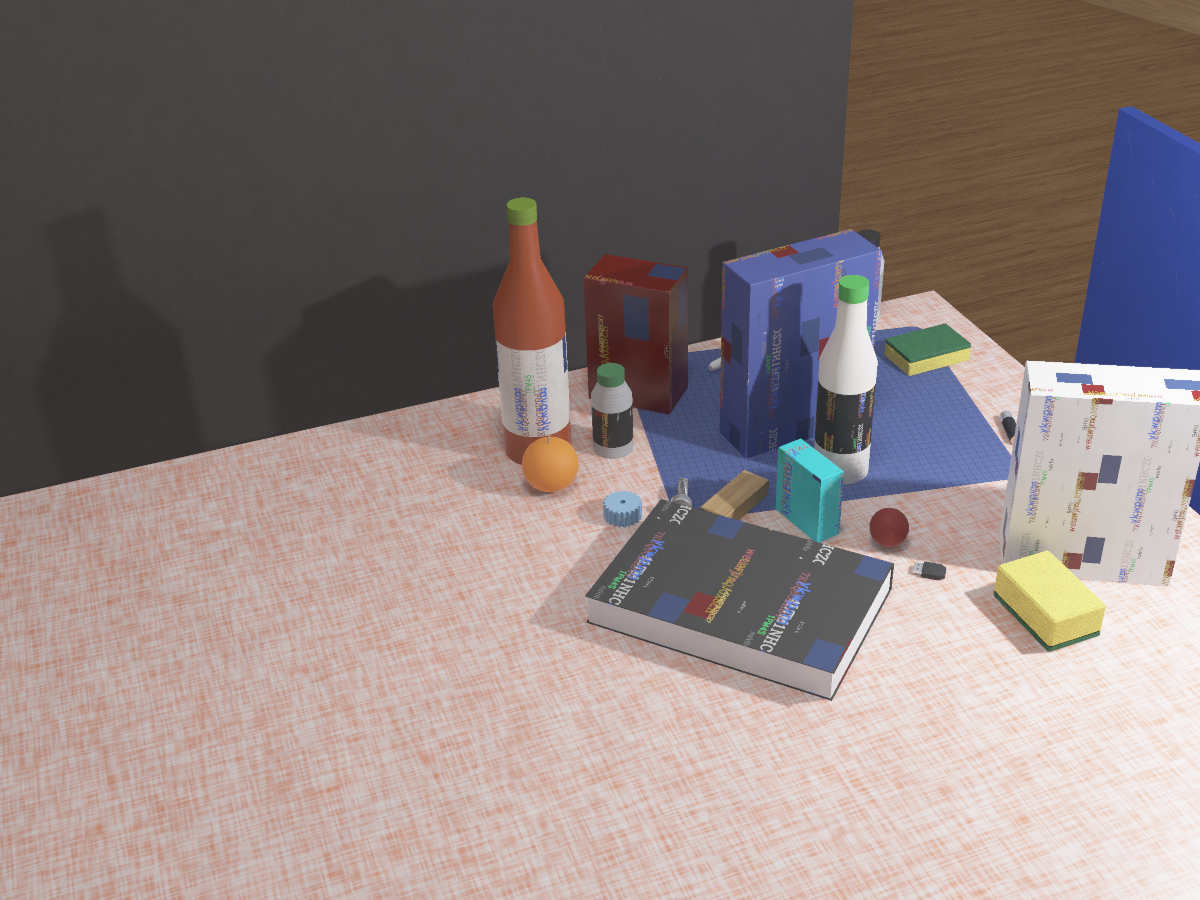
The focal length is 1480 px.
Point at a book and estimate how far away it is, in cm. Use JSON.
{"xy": [742, 597], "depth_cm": 140.0}
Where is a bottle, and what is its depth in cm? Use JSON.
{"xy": [612, 413], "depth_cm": 161.9}
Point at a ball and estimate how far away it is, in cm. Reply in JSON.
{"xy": [889, 527], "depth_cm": 148.4}
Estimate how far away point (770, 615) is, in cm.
137.8
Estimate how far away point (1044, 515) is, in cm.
142.1
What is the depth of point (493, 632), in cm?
142.2
